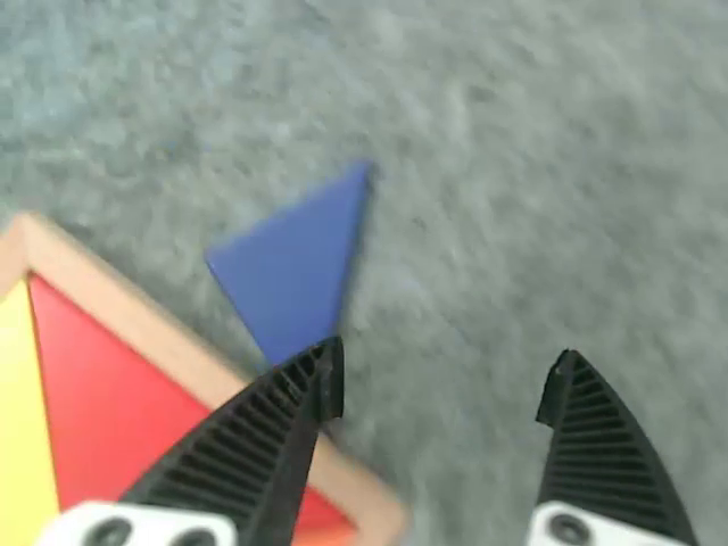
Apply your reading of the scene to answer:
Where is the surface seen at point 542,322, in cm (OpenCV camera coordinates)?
(4.8, 1.4, 14.8)

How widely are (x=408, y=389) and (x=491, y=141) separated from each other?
73 mm

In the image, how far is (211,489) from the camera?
0.083 metres

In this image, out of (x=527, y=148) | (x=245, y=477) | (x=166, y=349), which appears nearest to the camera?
(x=245, y=477)

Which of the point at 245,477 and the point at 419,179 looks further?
the point at 419,179

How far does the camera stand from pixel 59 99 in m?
0.126

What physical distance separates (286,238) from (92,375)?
5.6cm

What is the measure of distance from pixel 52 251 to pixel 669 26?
6.96 inches

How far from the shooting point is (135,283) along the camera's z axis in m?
0.131

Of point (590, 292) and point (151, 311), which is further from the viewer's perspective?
point (590, 292)

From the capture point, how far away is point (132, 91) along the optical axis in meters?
0.128

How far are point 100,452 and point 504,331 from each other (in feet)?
0.356

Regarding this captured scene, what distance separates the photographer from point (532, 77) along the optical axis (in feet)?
0.472

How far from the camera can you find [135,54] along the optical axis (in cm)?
12.8

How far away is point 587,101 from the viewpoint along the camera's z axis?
0.147 metres

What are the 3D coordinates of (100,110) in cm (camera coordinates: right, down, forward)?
(-6.8, -4.0, 12.8)

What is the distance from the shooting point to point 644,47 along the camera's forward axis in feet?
0.486
